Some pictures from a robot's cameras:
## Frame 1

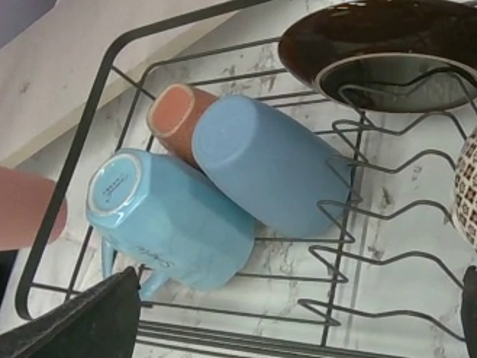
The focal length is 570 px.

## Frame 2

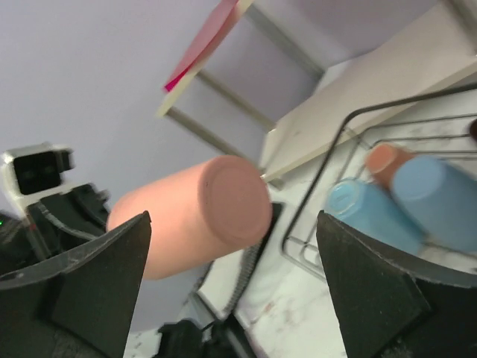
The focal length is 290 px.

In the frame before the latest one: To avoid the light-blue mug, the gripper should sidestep right.
